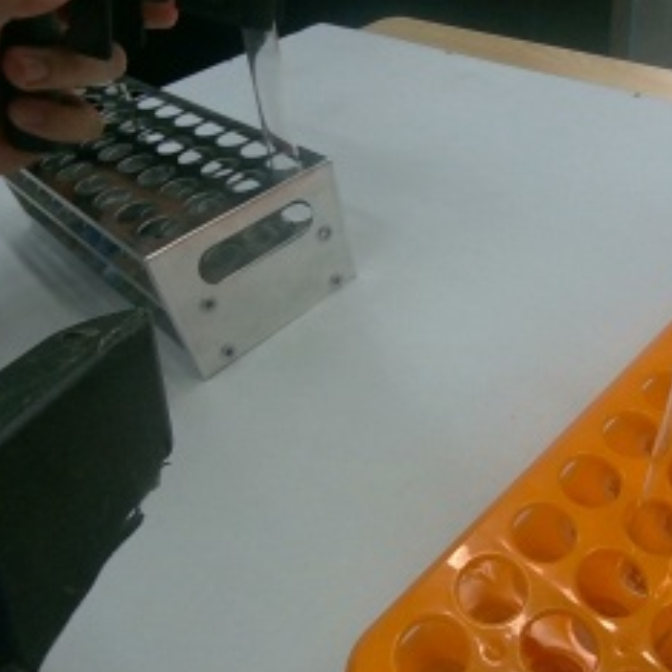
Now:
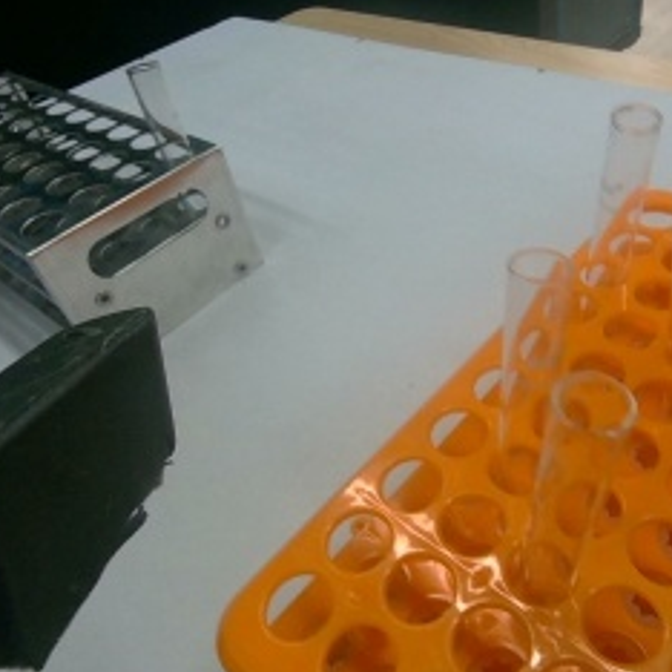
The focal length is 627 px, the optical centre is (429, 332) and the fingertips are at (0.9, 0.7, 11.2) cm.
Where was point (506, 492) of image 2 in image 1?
[646, 550]
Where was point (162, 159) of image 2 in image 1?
[271, 169]
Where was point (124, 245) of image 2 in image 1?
[231, 253]
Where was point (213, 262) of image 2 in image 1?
[312, 274]
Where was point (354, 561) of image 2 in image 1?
[487, 611]
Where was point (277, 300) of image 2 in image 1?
[372, 316]
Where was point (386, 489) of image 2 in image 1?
[515, 535]
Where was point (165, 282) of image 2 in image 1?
[265, 291]
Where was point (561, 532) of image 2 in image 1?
out of view
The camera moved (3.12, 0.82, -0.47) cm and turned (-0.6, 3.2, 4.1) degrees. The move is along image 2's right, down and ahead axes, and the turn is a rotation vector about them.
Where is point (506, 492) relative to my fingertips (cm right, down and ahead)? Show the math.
Match in image 1: (646, 550)
Lens distortion: small
Without the rotation = (646, 550) rotated by (0.6, -3.2, -4.1) degrees = (621, 524)
Parallax in x = 621 - 506 = 115 px
Pixels from centre = 621 - 429 = 192 px
Depth = (focal length · move right - pixels from centre · move ahead) / parallax = (627 · 3.12 - 192 · (-0.47)) / 115 = (1956.24 - (-90.24)) / 115 = 2046.48 / 115 = 17.8 cm
Right of the camera = (x - centre x) · depth / focal length = (506 - 429) · 17.8 / 627 = 2.2 cm
Down from the camera = (y - centre y) · depth / focal length = (492 - 332) · 17.8 / 627 = 4.5 cm
From the fingertips = (right, down, depth) - fingertips = (2.2, 4.5, 17.8) - (0.9, 0.7, 11.2) = (1.3, 3.8, 6.6) cm
Between the fingers? no
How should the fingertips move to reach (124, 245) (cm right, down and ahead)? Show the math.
Match in image 1: (231, 253)
Lens distortion: small
Without the rotation = (231, 253) rotated by (0.6, -3.2, -4.1) degrees = (186, 261)
Parallax in x = 186 - 124 = 62 px
Pixels from centre = 186 - 429 = -243 px
Depth = (focal length · move right - pixels from centre · move ahead) / parallax = (627 · 3.12 - (-243) · (-0.47)) / 62 = (1956.24 - 114.21) / 62 = 1842.03 / 62 = 29.7 cm
Right of the camera = (x - centre x) · depth / focal length = (124 - 429) · 29.7 / 627 = -14.4 cm
Down from the camera = (y - centre y) · depth / focal length = (245 - 332) · 29.7 / 627 = -4.1 cm
From the fingertips = (right, down, depth) - fingertips = (-14.4, -4.1, 29.7) - (0.9, 0.7, 11.2) = (-15.3, -4.8, 18.5) cm
Between the fingers? no
